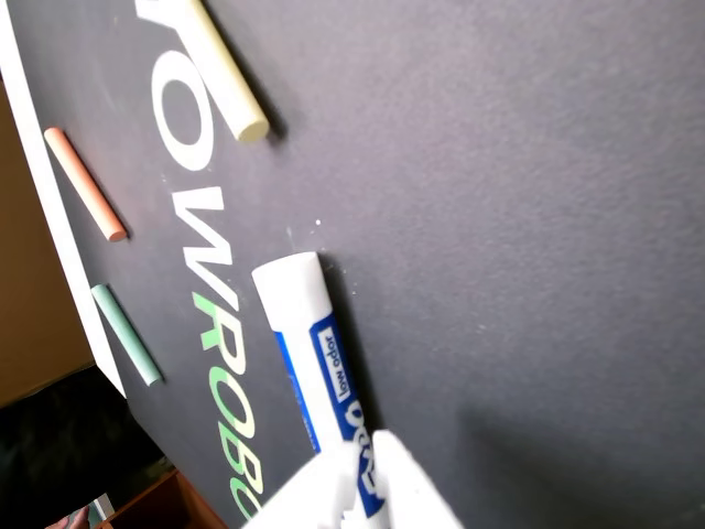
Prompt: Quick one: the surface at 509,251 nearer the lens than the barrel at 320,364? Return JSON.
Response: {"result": true}

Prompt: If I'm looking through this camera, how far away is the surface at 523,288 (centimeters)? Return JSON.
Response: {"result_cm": 7.3}

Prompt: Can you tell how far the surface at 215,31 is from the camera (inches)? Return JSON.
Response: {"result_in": 3.9}

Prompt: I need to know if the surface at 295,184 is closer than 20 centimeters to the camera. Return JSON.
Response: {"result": true}

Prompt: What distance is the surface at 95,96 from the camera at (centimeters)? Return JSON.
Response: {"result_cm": 17.2}

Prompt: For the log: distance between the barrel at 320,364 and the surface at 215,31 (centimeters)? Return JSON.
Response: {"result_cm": 9.1}

